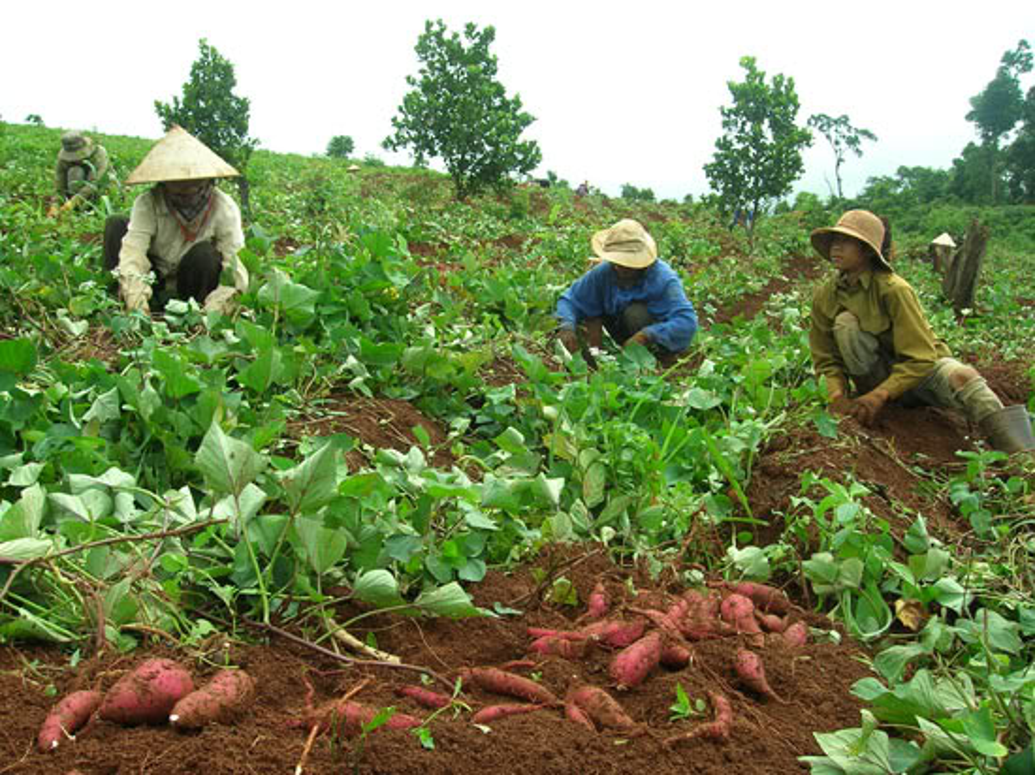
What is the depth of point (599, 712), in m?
1.512
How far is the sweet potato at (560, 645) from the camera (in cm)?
173.2
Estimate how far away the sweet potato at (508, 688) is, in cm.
157.4
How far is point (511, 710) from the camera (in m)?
1.473
